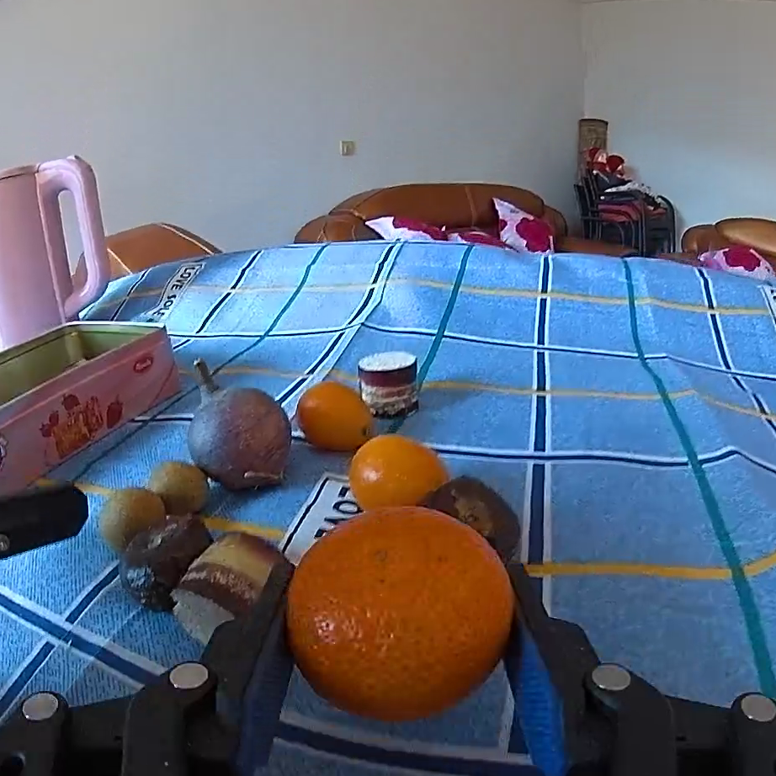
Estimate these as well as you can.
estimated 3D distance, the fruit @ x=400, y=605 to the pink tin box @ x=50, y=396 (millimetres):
260
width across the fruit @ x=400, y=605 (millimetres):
42
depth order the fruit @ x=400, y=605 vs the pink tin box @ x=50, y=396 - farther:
pink tin box
